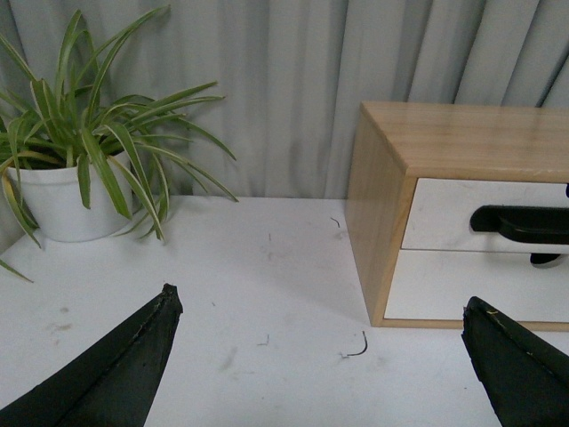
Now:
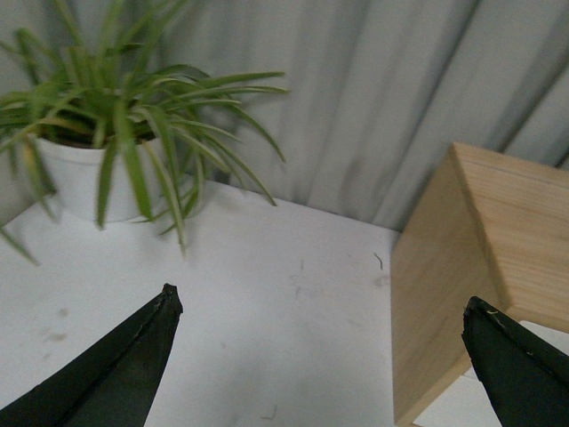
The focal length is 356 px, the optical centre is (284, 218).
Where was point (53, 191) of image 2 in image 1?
[34, 227]
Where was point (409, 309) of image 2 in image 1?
[362, 237]
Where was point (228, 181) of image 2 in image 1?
[192, 192]
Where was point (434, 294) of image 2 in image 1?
[372, 209]
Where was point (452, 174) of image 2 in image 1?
[365, 121]
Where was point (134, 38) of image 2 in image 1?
[85, 81]
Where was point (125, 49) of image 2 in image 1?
[79, 93]
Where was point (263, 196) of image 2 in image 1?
[225, 197]
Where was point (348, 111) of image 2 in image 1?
[276, 102]
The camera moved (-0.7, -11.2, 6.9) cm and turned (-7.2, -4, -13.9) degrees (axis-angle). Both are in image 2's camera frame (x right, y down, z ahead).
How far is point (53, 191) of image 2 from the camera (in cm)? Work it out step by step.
Match in image 1: (34, 227)
Lens distortion: small
Without the rotation = (34, 227) rotated by (7.2, 4, 13.9) degrees = (76, 127)
Parallax in y = 127 - 191 = -64 px
Pixels from centre = 127 - 218 = -91 px
Depth = (focal length × move down - pixels from centre × move ahead) / parallax = (356 × (-11.2) - (-91) × 6.9) / (-64) = (-3987.2 - (-627.9)) / (-64) = -3359.3 / (-64) = 52.5 cm
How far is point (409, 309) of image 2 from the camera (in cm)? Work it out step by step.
Match in image 1: (362, 237)
Lens distortion: small
Without the rotation = (362, 237) rotated by (7.2, 4, 13.9) degrees = (387, 214)
Parallax in y = 214 - 309 = -95 px
Pixels from centre = 214 - 218 = -4 px
Depth = (focal length × move down - pixels from centre × move ahead) / parallax = (356 × (-11.2) - (-4) × 6.9) / (-95) = (-3987.2 - (-27.6)) / (-95) = -3959.6 / (-95) = 41.7 cm
